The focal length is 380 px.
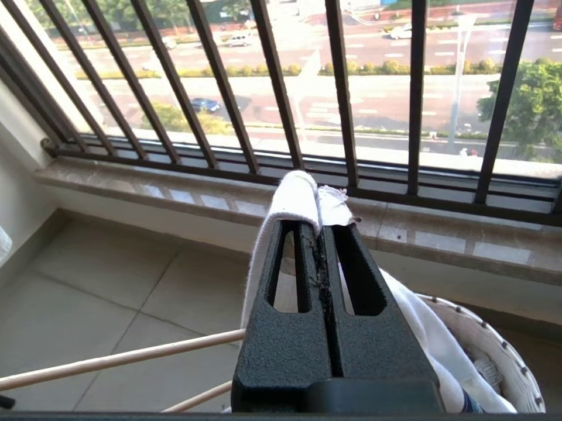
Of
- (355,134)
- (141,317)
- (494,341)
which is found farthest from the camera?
(141,317)

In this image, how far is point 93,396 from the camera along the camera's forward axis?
979mm

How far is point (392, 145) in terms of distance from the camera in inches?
30.92

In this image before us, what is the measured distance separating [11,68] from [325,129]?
885mm

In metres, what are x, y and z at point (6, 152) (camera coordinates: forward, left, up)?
(1.223, 0.900, 0.189)

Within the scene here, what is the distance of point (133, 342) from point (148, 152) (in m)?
0.54

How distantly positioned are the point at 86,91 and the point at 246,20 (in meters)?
0.57

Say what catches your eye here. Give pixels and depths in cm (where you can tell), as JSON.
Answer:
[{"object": "white garment", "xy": [293, 196]}, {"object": "white woven laundry basket", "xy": [506, 356], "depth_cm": 53.2}]

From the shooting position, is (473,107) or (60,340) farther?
(60,340)

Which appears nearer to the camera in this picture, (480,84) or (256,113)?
(480,84)

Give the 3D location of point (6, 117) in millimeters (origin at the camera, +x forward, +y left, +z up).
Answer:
(1089, 804, 273)

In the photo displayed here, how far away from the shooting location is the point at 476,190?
70.0 centimetres

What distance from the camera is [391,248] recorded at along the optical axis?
0.79 m

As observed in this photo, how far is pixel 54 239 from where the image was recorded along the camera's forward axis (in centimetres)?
143.1

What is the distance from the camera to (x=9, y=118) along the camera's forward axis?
1.10 m

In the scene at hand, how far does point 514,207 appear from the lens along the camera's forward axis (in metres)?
0.66

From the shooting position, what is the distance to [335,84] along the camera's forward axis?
70.2 cm

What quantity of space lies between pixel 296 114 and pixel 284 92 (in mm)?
78
